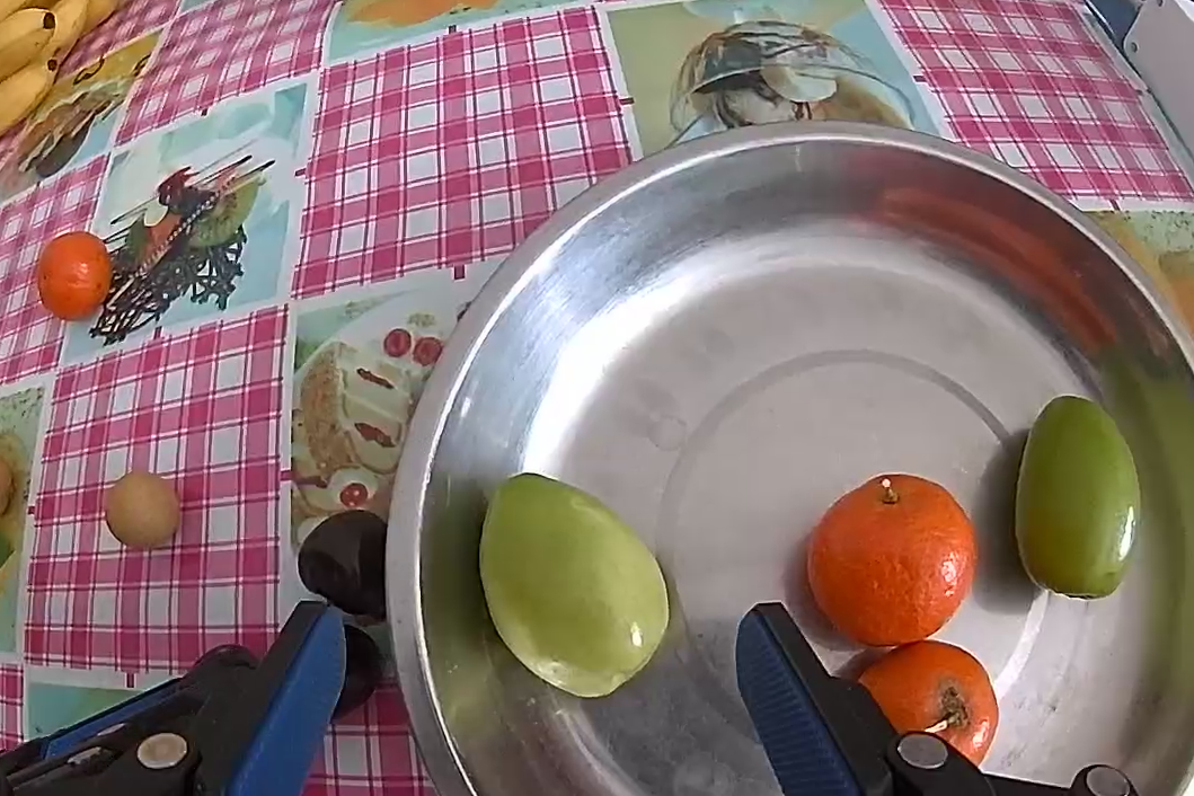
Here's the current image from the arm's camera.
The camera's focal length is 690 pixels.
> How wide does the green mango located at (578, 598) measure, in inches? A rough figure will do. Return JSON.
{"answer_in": 2}
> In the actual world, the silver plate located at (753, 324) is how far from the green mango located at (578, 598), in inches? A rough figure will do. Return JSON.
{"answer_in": 4}
